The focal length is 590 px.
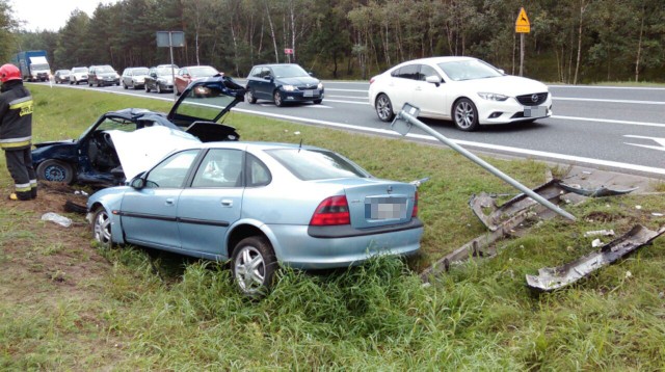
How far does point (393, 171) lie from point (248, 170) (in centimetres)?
375

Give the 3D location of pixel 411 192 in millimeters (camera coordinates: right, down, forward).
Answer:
(744, 63, 5504)

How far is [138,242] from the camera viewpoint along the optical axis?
6570 mm

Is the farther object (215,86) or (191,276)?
(215,86)

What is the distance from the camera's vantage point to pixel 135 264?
21.2 feet

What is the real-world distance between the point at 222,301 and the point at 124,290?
3.41ft

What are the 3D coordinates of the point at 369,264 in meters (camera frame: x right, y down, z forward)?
(0.32, 0.68, 5.07)

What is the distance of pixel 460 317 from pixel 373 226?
1.06m

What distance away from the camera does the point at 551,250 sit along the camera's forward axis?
5398mm

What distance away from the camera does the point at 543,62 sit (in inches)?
1692

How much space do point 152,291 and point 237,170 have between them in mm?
1423

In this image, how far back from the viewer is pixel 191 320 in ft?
16.3

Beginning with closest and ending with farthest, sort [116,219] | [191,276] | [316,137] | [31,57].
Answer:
[191,276]
[116,219]
[316,137]
[31,57]

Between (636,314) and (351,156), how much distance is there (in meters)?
6.27

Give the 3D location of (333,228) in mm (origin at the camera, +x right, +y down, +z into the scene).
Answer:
(4, 348, 4859)

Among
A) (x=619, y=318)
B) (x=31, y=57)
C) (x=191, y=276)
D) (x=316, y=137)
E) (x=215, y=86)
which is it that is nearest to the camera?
(x=619, y=318)

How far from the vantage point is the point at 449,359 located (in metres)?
4.14

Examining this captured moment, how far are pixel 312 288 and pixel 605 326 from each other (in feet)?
7.33

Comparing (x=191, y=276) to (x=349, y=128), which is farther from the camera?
(x=349, y=128)

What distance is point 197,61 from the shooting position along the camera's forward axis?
7288cm

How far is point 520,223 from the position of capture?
6.07 m

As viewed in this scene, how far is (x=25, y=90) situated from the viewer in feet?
28.2
